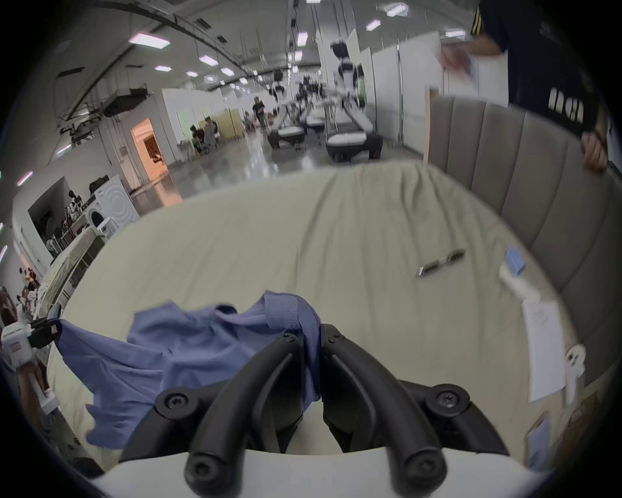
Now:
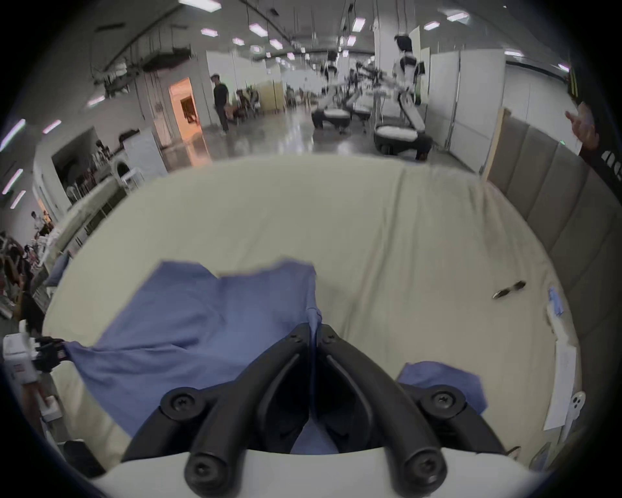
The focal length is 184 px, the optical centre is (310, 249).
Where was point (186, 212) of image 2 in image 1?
[154, 252]
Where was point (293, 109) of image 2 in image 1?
[252, 133]
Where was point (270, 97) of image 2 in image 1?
[228, 125]
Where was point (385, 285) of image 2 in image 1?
[297, 281]
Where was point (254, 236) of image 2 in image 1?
[201, 262]
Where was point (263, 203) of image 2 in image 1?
[210, 234]
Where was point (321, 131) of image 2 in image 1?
[279, 151]
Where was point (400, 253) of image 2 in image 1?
[314, 252]
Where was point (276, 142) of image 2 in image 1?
[242, 168]
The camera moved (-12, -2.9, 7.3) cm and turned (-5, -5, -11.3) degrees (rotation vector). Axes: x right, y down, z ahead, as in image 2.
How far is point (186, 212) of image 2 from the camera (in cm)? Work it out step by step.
In image 1: (154, 252)
Lens distortion: too large to triangulate
Depth by eye ≈ 45.5 cm
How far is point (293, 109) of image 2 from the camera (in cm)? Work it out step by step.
In image 1: (252, 133)
Lens distortion: too large to triangulate
Depth by eye ≈ 566.8 cm
